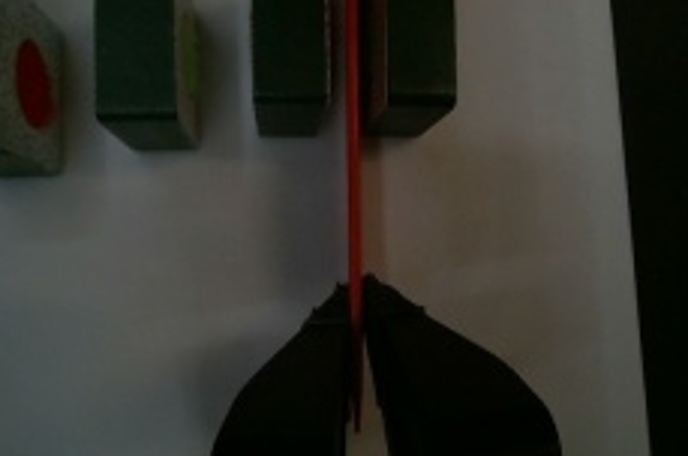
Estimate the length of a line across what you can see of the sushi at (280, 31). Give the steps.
Actual size ≈ 1.8 cm
Edge pixels: (253, 31), (328, 31)
Apparent size = 328 − 253 = 75 px
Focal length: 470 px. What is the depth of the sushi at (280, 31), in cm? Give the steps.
Depth = focal length × actual size ÷ apparent size = 470 × 1.8 ÷ 75 = 11.3 cm
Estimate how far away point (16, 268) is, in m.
0.143
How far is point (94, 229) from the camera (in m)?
0.145
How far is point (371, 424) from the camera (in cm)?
14.9
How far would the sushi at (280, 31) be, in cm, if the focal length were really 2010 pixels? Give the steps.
Depth = focal length × actual size ÷ apparent size = 2010 × 1.8 ÷ 75 = 48.2 cm
